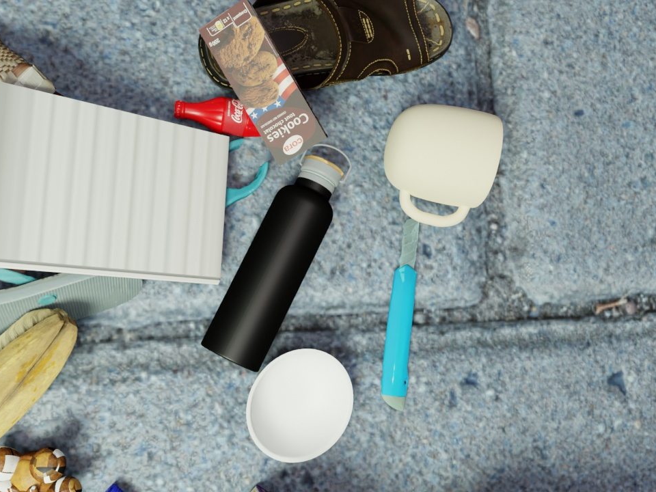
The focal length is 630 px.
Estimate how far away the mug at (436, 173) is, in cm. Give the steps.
Edges: (441, 105), (441, 227)
True size across the view ≈ 12.3 cm
Size in pixels = 227 - 105 = 122 px
Distance from the camera = focal length × true size / size in pixels = 630 × 12.3 / 122 = 63.5 cm
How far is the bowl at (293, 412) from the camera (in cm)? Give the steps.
Edges: (299, 349), (299, 462)
True size across the view ≈ 11.1 cm
Size in pixels = 462 - 349 = 113 px
Distance from the camera = focal length × true size / size in pixels = 630 × 11.1 / 113 = 61.9 cm
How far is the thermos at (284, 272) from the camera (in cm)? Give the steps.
Edges: (335, 147), (227, 359)
True size across the view ≈ 23.1 cm
Size in pixels = √((335 - 227)² + (359 - 147)²) = 238 px
Distance from the camera = focal length × true size / size in pixels = 630 × 23.1 / 238 = 61.1 cm
